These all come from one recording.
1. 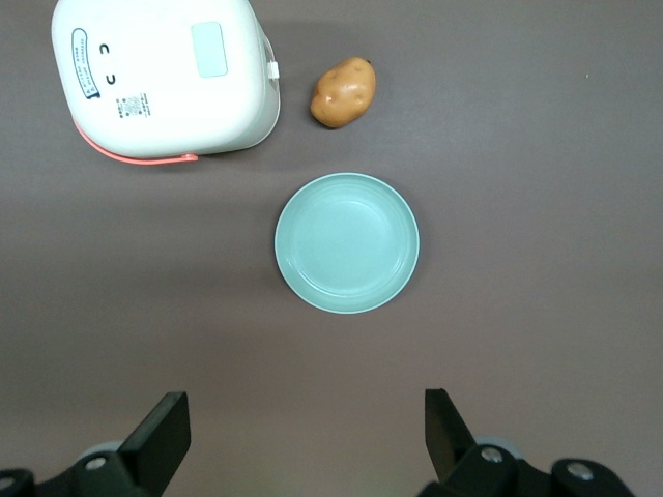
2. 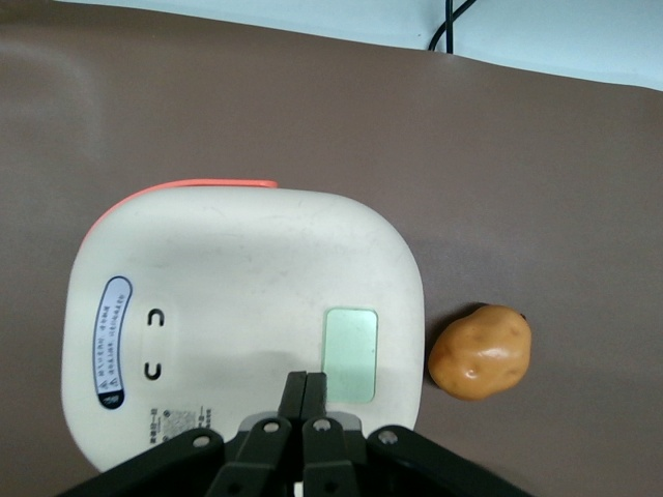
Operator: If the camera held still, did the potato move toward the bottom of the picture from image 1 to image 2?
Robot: yes
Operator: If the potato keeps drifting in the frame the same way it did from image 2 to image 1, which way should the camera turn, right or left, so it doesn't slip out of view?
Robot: left
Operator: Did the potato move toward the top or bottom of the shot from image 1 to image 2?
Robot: bottom
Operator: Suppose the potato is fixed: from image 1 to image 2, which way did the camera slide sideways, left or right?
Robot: left
